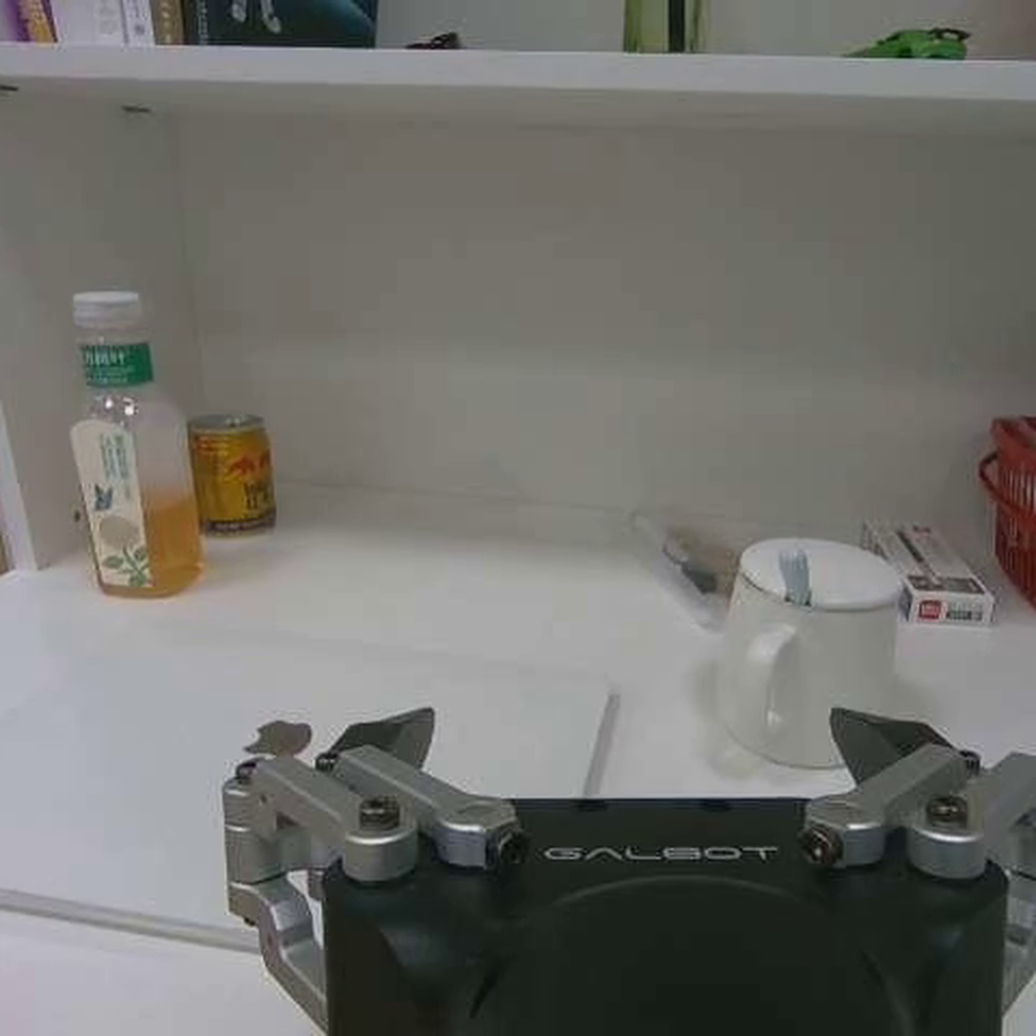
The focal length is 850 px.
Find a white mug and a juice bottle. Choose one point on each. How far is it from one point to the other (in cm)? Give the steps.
White mug: pixel (799, 659), depth ≈ 42.1 cm
Juice bottle: pixel (128, 441), depth ≈ 54.8 cm
Difference across the image ≈ 42.1 cm
Depth difference = 54.8 - 42.1 = 12.7 cm
Total distance = sqrt(difference across the image^2 + depth difference^2) = sqrt(42.1^2 + 12.7^2) = 44.0 cm
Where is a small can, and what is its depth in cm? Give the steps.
Pixel: (229, 443)
Edge pixels: (227, 416), (237, 532)
Apparent size = sqrt((237 - 227)^2 + (532 - 416)^2) = 116 px
Actual size ≈ 9.4 cm
Depth = focal length * actual size / apparent size = 850 * 9.4 / 116 = 68.9 cm
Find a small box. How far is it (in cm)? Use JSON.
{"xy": [944, 594], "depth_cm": 59.8}
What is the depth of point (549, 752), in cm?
42.7
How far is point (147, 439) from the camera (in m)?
0.559
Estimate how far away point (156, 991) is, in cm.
30.4
